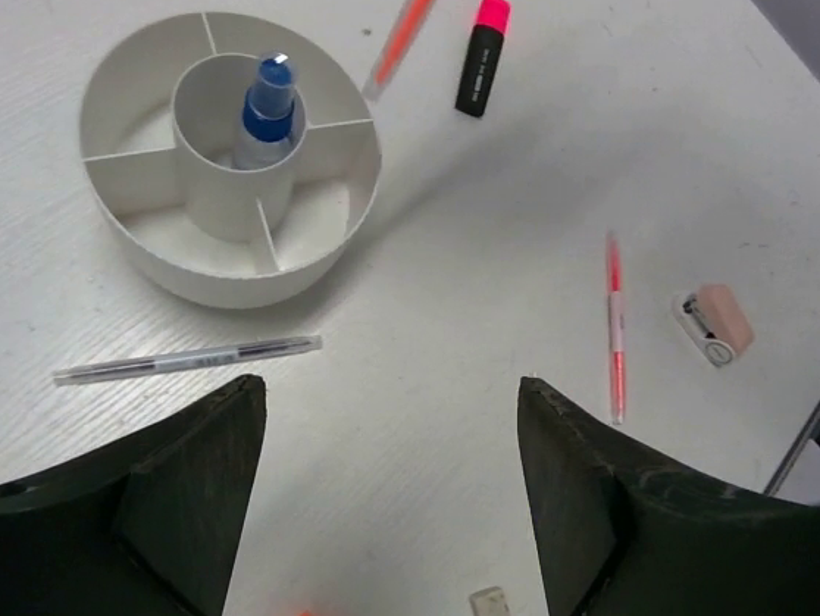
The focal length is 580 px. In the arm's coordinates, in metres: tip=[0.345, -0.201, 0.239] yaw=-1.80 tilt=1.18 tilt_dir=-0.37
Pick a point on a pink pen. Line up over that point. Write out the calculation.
Pink pen: pixel (615, 274)
Going straight down, the gripper lands at: (287, 443)
Gap right in the picture ≈ 0.247 m
Gap up in the picture ≈ 0.137 m
Picture right, in the arm's axes = (cos(yaw), sin(yaw)) = (cos(-1.80), sin(-1.80)) = (-0.227, -0.974)
Picture up, in the arm's axes = (-sin(yaw), cos(yaw)) = (0.974, -0.227)
Move = gap right × picture right + gap up × picture up = 0.247 × (-0.227, -0.974) + 0.137 × (0.974, -0.227) = (0.077, -0.272) m
Goal = tip + move = (0.345, -0.201) + (0.077, -0.272) = (0.422, -0.473) m
Length of the move = √(0.077² + (-0.272)²) = 0.283 m
Lined up before the move (within 0.02 m)? 0.283 ≥ 0.02, so no
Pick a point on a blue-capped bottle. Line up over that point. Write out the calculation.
Blue-capped bottle: pixel (265, 128)
Going straight down, the gripper lands at: (287, 443)
Gap right in the picture ≈ -0.033 m
Gap up in the picture ≈ 0.130 m
Picture right, in the arm's axes = (cos(yaw), sin(yaw)) = (cos(-1.80), sin(-1.80)) = (-0.227, -0.974)
Picture up, in the arm's axes = (-sin(yaw), cos(yaw)) = (0.974, -0.227)
Move = gap right × picture right + gap up × picture up = -0.033 × (-0.227, -0.974) + 0.130 × (0.974, -0.227) = (0.134, 0.003) m
Goal = tip + move = (0.345, -0.201) + (0.134, 0.003) = (0.479, -0.198) m
Length of the move = √(0.134² + 0.003²) = 0.134 m
Lined up before the move (within 0.02 m)? 0.134 ≥ 0.02, so no
